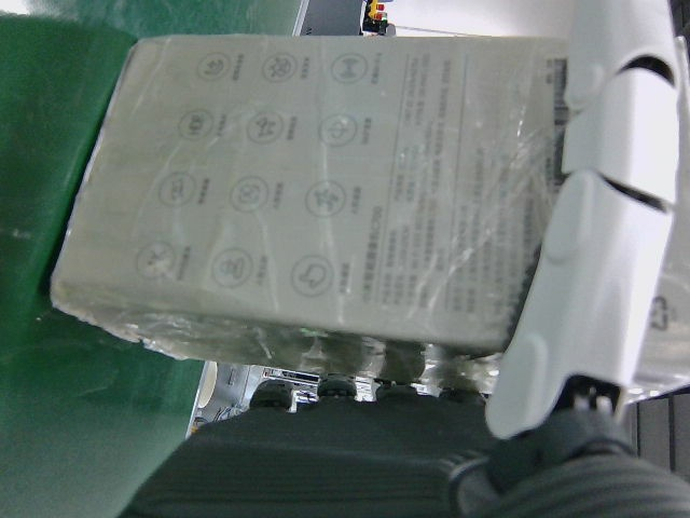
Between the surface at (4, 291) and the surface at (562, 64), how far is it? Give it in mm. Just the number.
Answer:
151
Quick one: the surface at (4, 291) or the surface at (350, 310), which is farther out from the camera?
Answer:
surface at (4, 291)
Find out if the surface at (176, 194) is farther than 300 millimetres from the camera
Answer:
No
